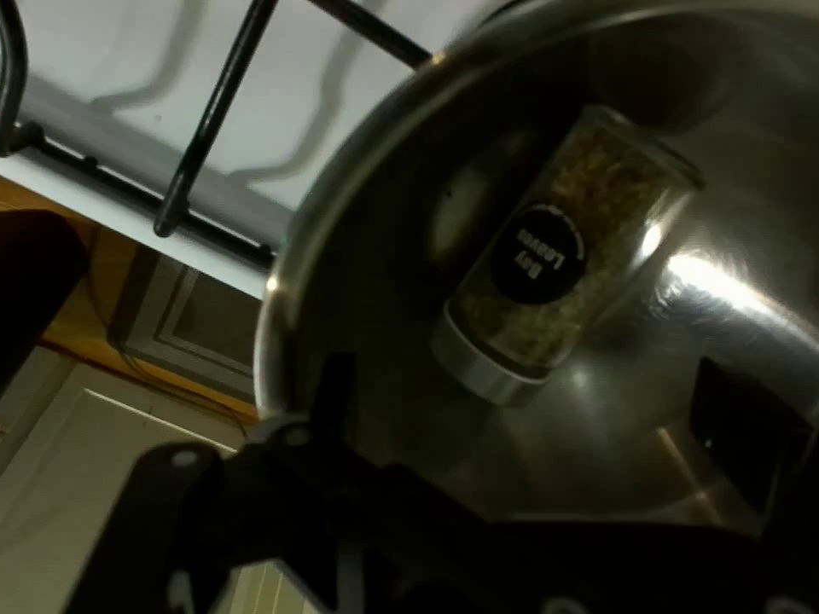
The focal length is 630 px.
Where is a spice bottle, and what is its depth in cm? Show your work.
Position in the image: (606, 197)
Opposite edges: (470, 391), (649, 142)
Apparent size = √((649 - 470)² + (391 - 142)²) = 307 px
Real size ≈ 9.2 cm
Depth = focal length · real size / apparent size = 630 · 9.2 / 307 = 18.9 cm
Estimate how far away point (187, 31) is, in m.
0.240
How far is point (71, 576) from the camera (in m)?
1.352
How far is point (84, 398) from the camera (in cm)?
163.1
